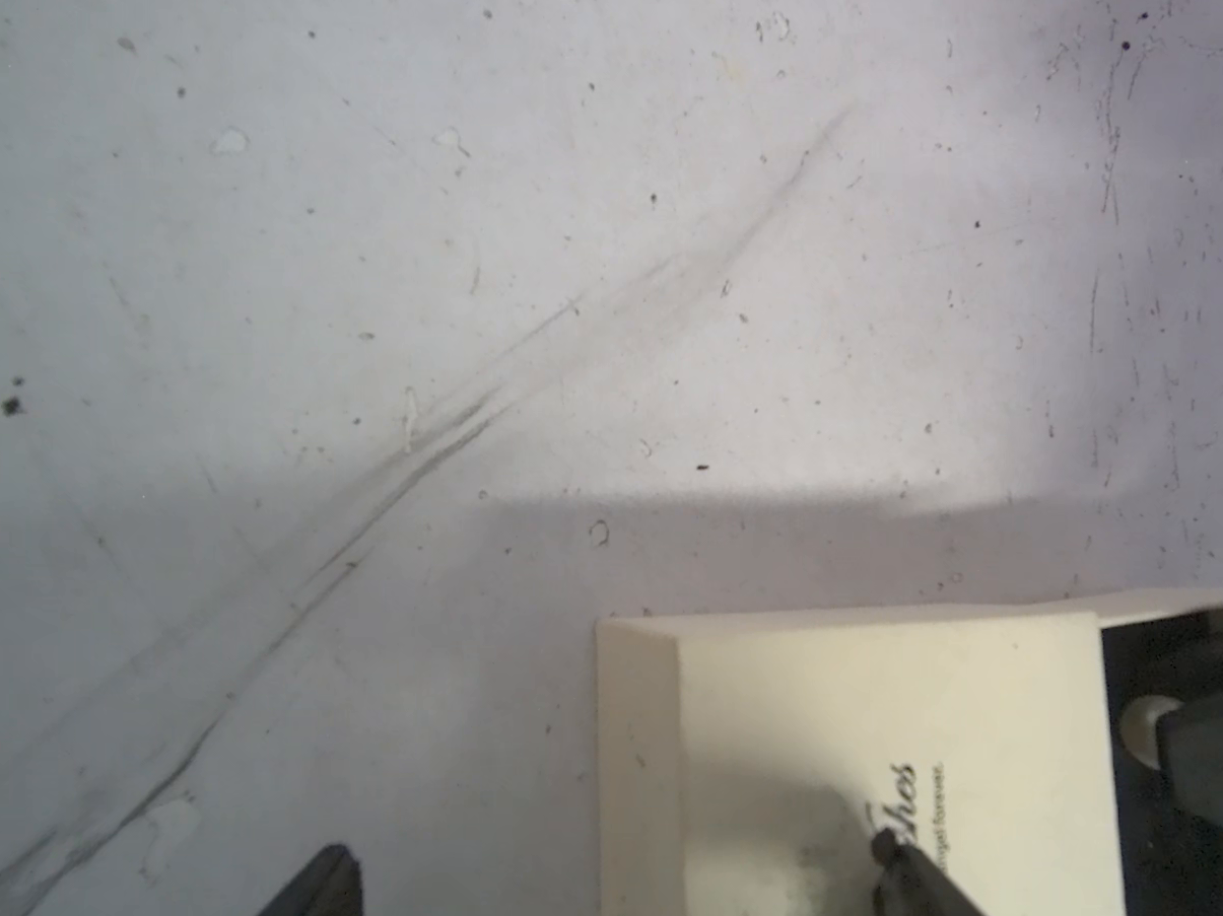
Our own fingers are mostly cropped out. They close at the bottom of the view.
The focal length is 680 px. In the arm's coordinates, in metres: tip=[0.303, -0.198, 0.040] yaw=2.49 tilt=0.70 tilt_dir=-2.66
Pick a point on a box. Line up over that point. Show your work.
Box: pixel (786, 742)
Spot straight below the gripper: (630, 885)
Offset right in the picture ≈ 0.019 m
Offset up in the picture ≈ 0.018 m
Picture right, in the arm's axes = (cos(yaw), sin(yaw)) = (cos(2.49), sin(2.49)) = (-0.795, 0.606)
Picture up, in the arm's axes = (-sin(yaw), cos(yaw)) = (-0.606, -0.795)
Move = offset right * picture right + offset up * picture up = 0.019 * (-0.795, 0.606) + 0.018 * (-0.606, -0.795) = (-0.026, -0.003) m
Target = tip + move = (0.303, -0.198) + (-0.026, -0.003) = (0.277, -0.201) m
Distance to move = sqrt((-0.026)^2 + (-0.003)^2) = 0.026 m
Lined up before moving (within 0.02 m)? 0.026 >= 0.02, so no
